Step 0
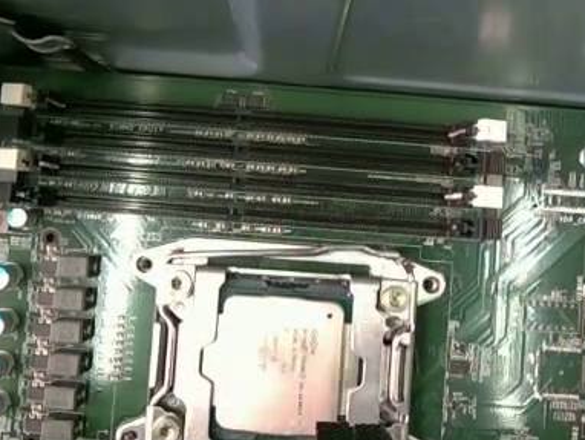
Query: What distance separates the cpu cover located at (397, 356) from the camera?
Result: 19.3 centimetres.
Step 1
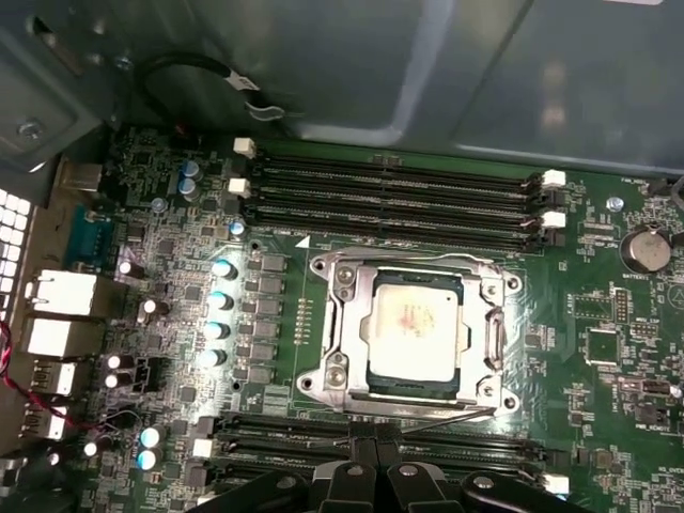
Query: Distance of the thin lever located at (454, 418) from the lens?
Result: 19.2 centimetres.
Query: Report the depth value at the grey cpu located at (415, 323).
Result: 19.3 centimetres.
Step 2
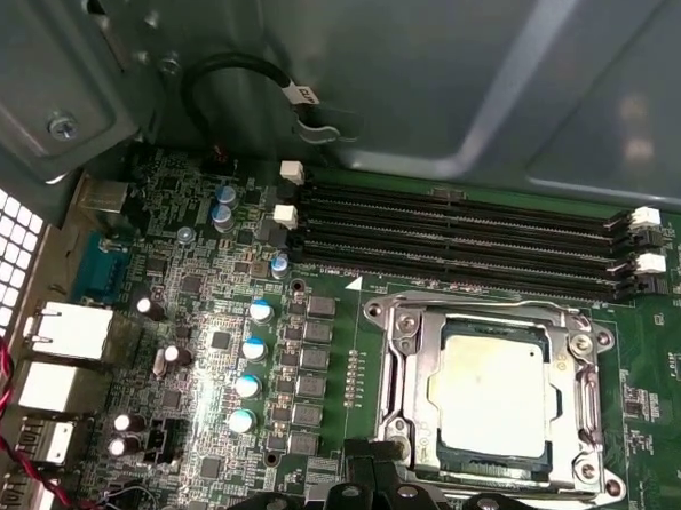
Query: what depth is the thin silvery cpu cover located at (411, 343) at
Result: 17.6 centimetres.
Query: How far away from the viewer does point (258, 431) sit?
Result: 16.5 centimetres.
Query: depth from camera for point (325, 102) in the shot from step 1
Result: 19.0 centimetres.
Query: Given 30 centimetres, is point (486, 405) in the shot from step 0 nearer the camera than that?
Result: Yes.
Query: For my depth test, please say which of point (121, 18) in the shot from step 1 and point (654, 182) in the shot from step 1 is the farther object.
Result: Point (654, 182) in the shot from step 1.
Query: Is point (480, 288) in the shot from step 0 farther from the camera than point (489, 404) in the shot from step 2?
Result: Yes.
